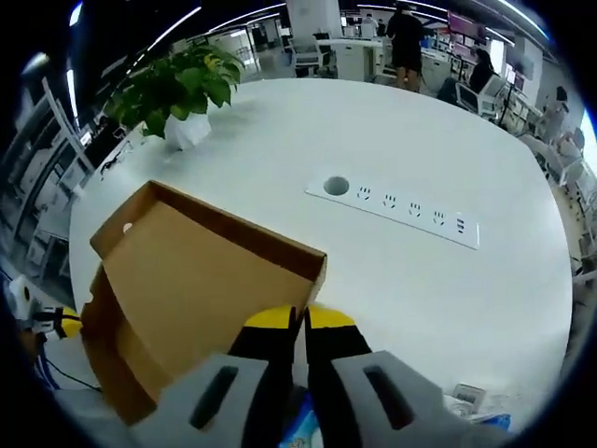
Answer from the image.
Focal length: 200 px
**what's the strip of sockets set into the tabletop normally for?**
It's for plugging in and powering electrical devices.

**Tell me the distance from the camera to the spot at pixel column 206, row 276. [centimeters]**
16.8 cm

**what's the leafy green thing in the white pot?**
A potted plant

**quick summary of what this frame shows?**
A wrist camera view of a gripper with yellow tips over an open brown cardboard box on a white table, with a leafy plant and an office with people in the background.

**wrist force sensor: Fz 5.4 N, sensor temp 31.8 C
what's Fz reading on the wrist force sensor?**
Fz is reading 5.4 N.

